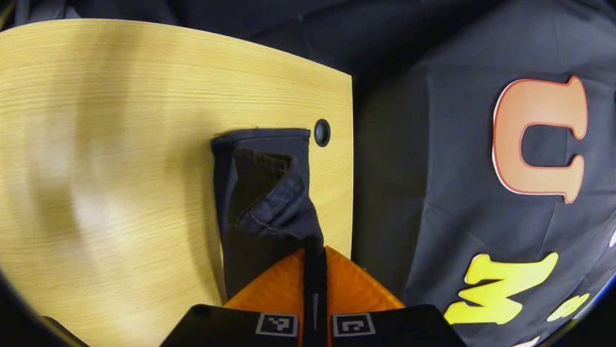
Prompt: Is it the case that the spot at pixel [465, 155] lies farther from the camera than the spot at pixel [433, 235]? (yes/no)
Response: no

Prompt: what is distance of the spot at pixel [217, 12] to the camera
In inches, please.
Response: 18.7 inches from the camera.

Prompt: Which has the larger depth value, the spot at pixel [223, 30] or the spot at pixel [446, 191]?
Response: The farther one is the spot at pixel [223, 30].

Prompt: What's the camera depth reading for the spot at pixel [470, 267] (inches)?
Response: The spot at pixel [470, 267] sits about 14.8 inches away.

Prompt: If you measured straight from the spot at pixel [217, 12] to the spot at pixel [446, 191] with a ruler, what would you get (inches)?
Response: About 30.0 inches, straight-line.

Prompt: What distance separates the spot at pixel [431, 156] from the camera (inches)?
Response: Estimated at 15.5 inches.

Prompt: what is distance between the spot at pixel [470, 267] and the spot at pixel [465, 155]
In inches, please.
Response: Close to 10.9 inches.

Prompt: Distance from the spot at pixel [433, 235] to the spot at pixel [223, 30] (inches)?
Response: I'd say 31.9 inches.

